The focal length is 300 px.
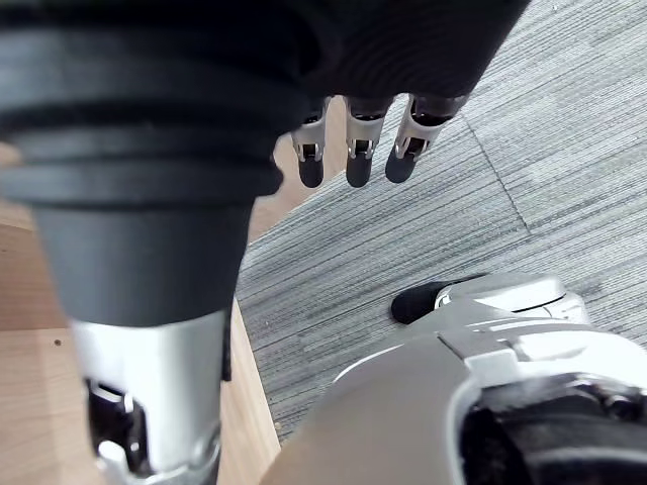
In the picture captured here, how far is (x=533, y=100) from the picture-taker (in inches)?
22.70

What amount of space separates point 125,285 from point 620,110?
0.79 metres

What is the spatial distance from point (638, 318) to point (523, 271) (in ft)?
0.59

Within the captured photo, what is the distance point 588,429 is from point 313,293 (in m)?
0.59

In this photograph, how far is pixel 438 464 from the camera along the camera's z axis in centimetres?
7.1

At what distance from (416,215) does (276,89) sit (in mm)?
603

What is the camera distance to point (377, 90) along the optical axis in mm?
77

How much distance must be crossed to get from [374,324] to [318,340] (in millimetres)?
121

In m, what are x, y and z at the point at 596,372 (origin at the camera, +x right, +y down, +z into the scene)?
(0.093, 0.039, 0.098)

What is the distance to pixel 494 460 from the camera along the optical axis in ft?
0.27

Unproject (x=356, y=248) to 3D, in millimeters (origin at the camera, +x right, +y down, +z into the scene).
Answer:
(90, -13, 646)

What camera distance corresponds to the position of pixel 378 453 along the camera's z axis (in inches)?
2.95

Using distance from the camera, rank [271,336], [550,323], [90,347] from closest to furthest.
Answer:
[90,347] < [550,323] < [271,336]

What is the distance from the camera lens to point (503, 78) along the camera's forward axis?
60.1 cm

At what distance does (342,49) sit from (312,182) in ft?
0.40

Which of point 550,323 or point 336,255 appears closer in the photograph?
point 550,323

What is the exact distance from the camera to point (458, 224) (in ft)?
1.92

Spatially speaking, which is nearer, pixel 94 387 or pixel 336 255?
pixel 94 387

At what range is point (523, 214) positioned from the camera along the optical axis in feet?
1.81

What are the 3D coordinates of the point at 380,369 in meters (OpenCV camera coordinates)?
(0.028, 0.048, 0.126)

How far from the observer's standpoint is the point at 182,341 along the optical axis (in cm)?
6.2

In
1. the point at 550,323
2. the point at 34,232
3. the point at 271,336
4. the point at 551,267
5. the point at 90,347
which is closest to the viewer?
the point at 90,347

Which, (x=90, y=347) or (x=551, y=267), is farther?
(x=551, y=267)
